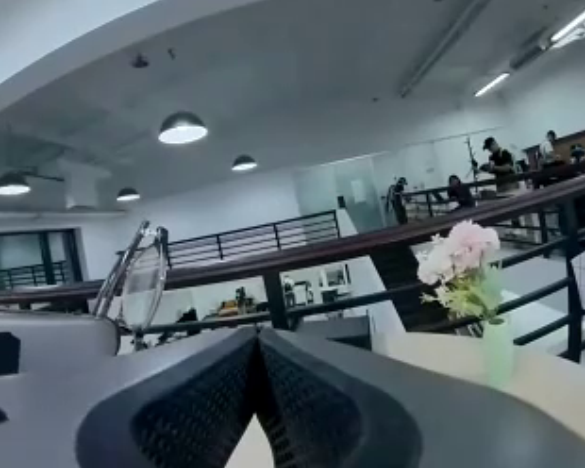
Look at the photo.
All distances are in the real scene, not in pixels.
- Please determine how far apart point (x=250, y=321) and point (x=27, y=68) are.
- 169 cm.
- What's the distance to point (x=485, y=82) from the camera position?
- 450 cm.
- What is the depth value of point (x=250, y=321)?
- 104 cm.
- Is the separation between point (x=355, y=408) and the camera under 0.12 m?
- Yes.
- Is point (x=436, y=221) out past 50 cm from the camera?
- Yes.
